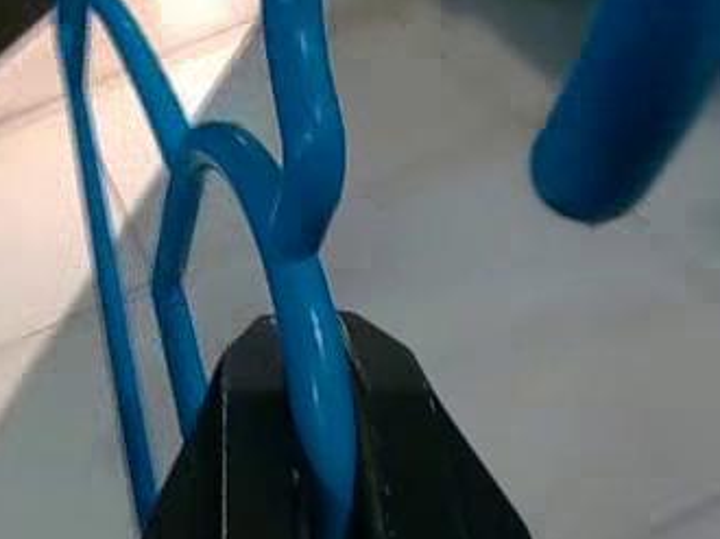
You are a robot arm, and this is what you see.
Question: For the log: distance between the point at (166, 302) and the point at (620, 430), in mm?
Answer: Somewhere around 796 millimeters.

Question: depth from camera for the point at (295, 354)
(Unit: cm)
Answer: The point at (295, 354) sits about 7.7 centimeters away.

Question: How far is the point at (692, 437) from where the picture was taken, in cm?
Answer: Somewhere near 86.6 centimeters.

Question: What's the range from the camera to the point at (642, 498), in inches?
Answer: Estimated at 33.3 inches.

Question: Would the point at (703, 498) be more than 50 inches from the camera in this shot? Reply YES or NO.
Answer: NO

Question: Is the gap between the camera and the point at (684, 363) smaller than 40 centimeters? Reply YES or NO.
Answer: NO

